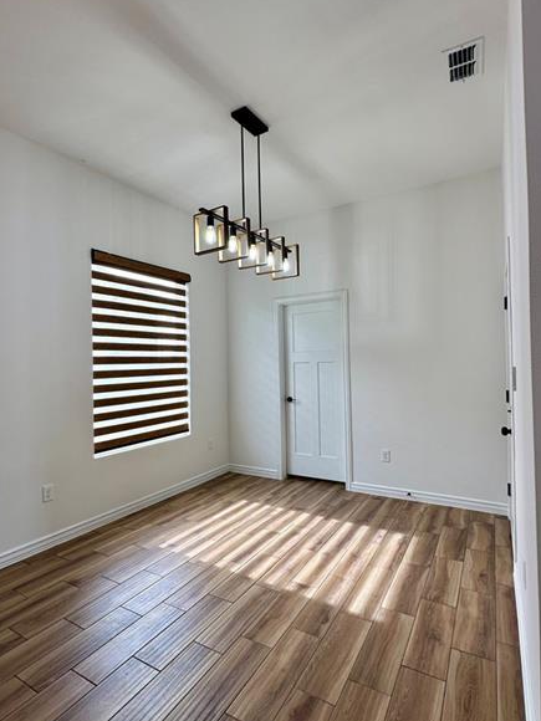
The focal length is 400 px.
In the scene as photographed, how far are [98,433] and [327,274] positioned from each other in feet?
8.82

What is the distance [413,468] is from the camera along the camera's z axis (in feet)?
12.3

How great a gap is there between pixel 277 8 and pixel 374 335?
8.89ft

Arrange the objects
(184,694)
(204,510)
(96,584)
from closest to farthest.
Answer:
1. (184,694)
2. (96,584)
3. (204,510)

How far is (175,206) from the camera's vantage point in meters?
4.07

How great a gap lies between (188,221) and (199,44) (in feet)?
7.53

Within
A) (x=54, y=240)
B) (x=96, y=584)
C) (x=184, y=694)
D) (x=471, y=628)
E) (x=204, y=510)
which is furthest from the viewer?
(x=204, y=510)

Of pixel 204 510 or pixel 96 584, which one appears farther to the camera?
pixel 204 510

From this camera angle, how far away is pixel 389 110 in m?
2.57

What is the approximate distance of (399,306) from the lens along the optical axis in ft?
12.6

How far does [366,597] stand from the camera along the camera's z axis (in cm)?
223

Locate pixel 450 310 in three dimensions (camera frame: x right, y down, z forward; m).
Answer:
(1.61, -0.45, 3.58)

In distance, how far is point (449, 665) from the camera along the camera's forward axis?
171 centimetres

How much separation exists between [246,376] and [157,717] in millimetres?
3448

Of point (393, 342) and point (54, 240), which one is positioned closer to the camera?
point (54, 240)

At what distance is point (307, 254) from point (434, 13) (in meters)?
2.52

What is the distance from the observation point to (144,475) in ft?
12.1

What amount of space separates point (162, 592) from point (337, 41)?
313 cm

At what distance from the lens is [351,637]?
6.25 feet

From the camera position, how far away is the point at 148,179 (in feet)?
11.4

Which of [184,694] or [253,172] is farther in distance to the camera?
[253,172]

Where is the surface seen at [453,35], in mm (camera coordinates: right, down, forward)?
(917, -1633, 2011)

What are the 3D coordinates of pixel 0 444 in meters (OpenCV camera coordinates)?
(-1.80, 0.56, 2.64)
